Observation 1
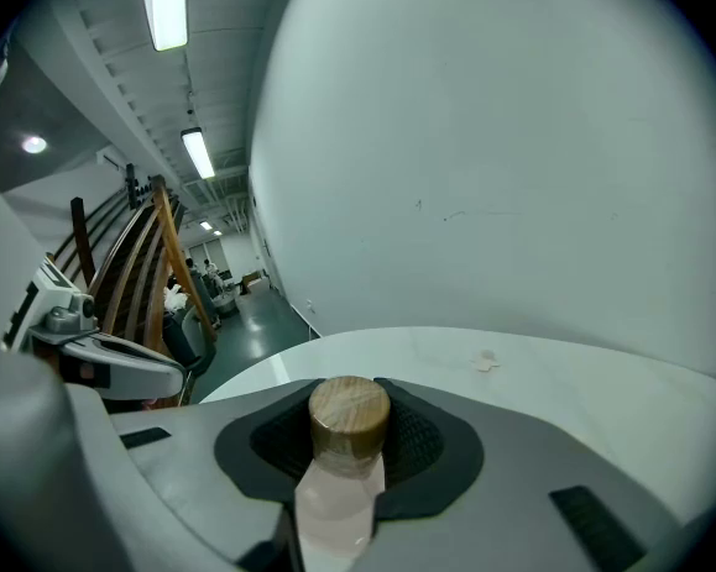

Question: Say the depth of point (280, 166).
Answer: 104 cm.

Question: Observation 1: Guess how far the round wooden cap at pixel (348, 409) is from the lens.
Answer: 7 cm.

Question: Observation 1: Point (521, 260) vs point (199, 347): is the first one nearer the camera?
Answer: Yes.

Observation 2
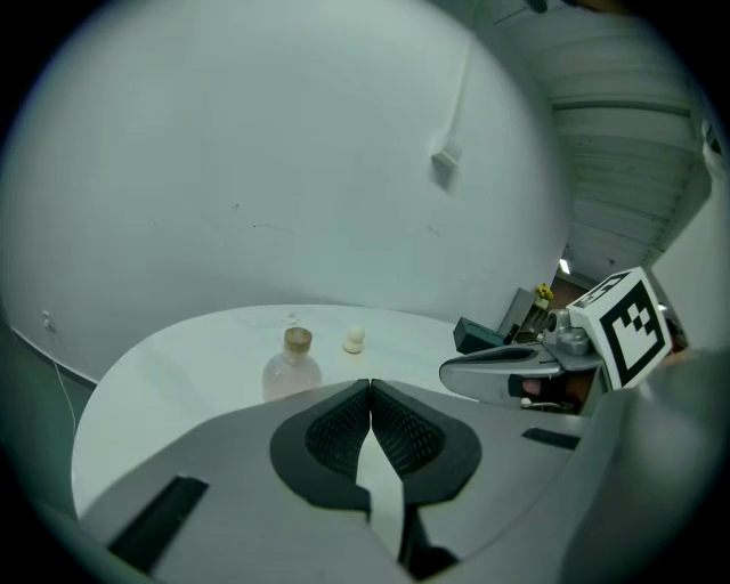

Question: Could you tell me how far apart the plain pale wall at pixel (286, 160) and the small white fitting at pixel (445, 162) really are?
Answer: 47 cm.

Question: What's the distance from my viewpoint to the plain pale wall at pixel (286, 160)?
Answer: 34 cm.

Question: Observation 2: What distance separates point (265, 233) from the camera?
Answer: 39 cm.

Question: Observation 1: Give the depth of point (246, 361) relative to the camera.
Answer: 175 cm.

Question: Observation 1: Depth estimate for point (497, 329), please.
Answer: 30 cm.

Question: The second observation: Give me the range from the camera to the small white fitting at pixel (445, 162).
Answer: 45 cm.

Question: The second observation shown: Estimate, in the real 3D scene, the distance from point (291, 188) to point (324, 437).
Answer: 48 cm.

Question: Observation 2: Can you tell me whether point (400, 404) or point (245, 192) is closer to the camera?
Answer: Point (400, 404).

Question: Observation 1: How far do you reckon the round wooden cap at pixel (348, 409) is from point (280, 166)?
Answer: 136 cm.

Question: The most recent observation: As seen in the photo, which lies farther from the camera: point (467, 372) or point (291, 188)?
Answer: Point (291, 188).

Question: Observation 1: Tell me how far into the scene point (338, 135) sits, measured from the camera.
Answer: 48 cm.

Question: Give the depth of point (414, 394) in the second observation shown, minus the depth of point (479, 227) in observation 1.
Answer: -19 cm.

